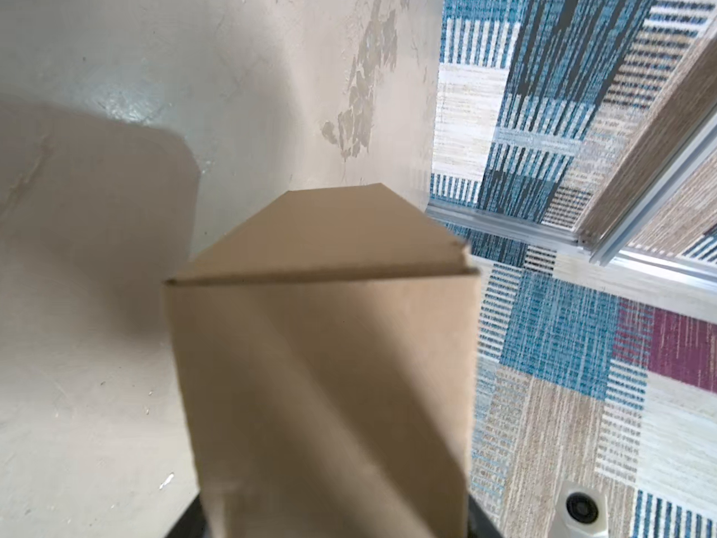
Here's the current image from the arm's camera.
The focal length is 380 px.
Query: Find the depth of the spot at pixel [434, 480]. No need to be exact.
Result: 63 mm
Query: Find the depth of the spot at pixel [710, 311]. No need to be exact.
Result: 769 mm
Query: Find the depth of the spot at pixel [388, 81]. No need to be exact.
Result: 415 mm
Query: Find the depth of the spot at pixel [395, 28]. No need to be exact.
Result: 395 mm
Query: Find the depth of the spot at pixel [220, 161]. No need to be exact.
Result: 200 mm
Query: Find the depth of the spot at pixel [220, 7]. No need to be exact.
Result: 175 mm
Query: For this image, determine the depth of the spot at pixel [76, 62]. No need to be exact.
Result: 123 mm
